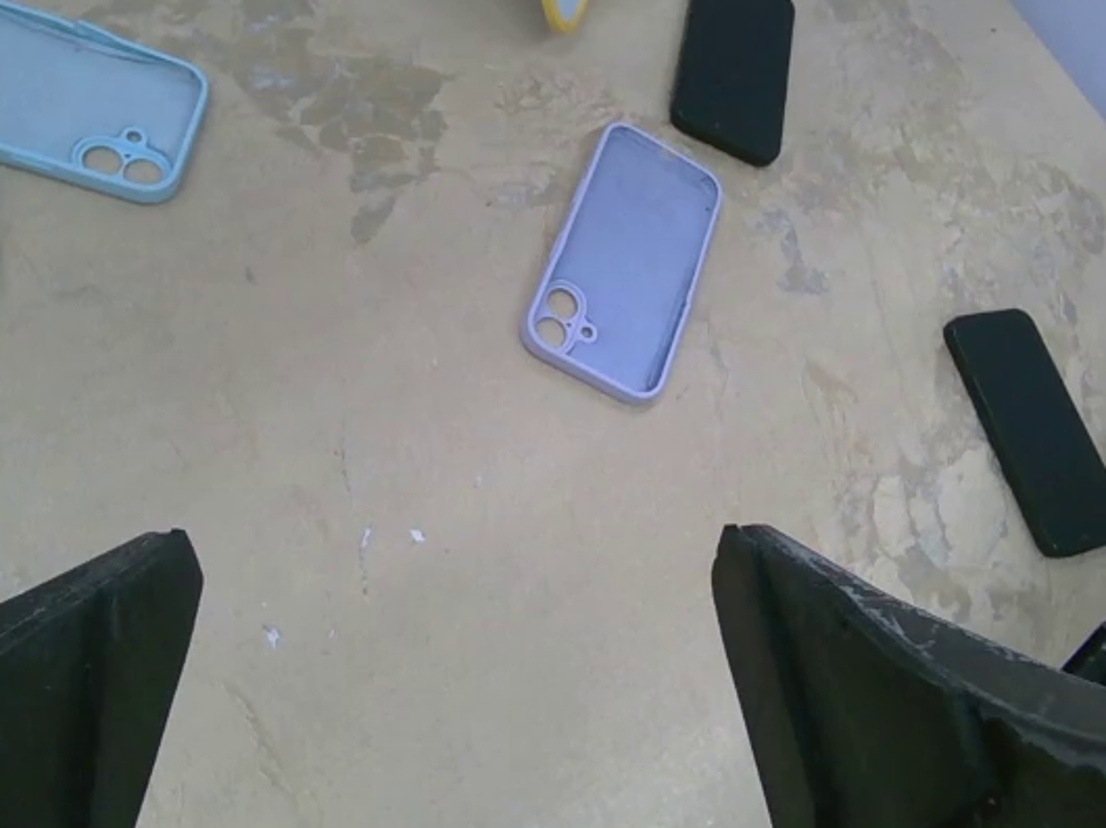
From where the picture was taken, the black phone at 1061,482 is about 0.504 metres away.
For the lilac case, the width is 0.076 metres.
The straight-line distance between the lilac case at 606,315 and the black phone at 1061,482 is 0.285 metres.
